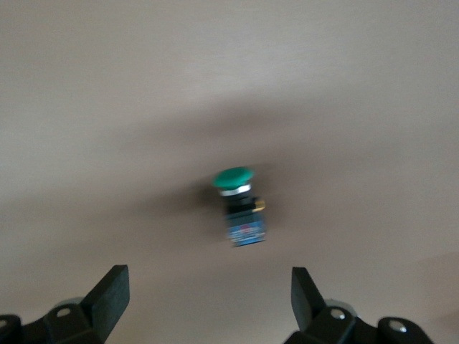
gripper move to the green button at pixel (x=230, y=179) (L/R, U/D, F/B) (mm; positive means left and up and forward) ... -11, +40, +119
